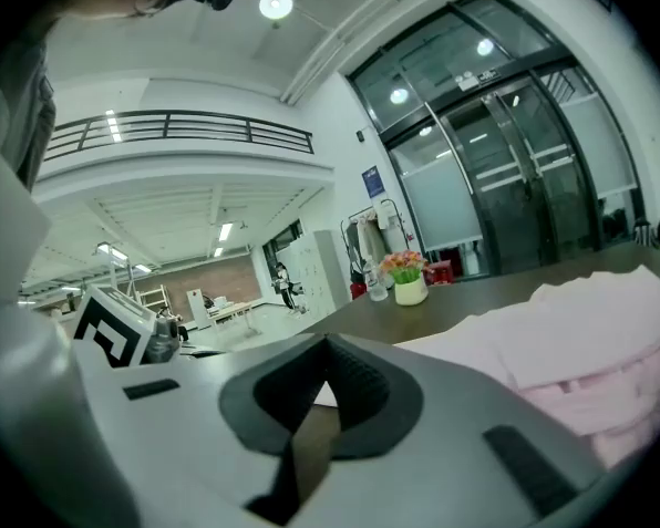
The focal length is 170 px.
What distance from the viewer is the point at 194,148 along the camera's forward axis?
1.320 metres

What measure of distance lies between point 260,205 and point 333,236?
1.902m

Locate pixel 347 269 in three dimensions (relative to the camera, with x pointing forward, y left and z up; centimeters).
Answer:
(325.9, -33.6, -10.9)

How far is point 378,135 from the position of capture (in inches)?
89.82

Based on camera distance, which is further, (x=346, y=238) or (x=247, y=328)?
(x=247, y=328)

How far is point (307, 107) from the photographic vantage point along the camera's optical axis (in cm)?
281.9

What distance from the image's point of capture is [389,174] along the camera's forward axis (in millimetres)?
2183

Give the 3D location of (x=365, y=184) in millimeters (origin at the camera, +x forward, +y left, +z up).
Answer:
(2479, -582, 1271)

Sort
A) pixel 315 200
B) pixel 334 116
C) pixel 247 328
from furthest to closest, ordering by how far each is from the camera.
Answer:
1. pixel 247 328
2. pixel 315 200
3. pixel 334 116

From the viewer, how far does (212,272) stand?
5.704 m

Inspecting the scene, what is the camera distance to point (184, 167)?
1.323 metres

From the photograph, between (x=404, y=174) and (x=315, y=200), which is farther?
(x=315, y=200)

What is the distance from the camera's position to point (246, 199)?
10.136ft

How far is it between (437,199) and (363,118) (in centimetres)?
174.3

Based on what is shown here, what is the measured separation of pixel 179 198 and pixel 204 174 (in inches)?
46.53

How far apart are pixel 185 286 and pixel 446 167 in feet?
26.268

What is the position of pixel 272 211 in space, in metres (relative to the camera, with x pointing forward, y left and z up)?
(4.266, 1.550, 1.407)

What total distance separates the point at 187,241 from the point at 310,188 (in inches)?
150.05

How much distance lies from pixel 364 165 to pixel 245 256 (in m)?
5.654

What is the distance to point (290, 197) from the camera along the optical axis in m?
3.726

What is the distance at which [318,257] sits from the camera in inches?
123.34

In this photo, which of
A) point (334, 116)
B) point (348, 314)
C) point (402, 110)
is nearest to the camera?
point (348, 314)

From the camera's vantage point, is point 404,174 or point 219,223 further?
point 219,223
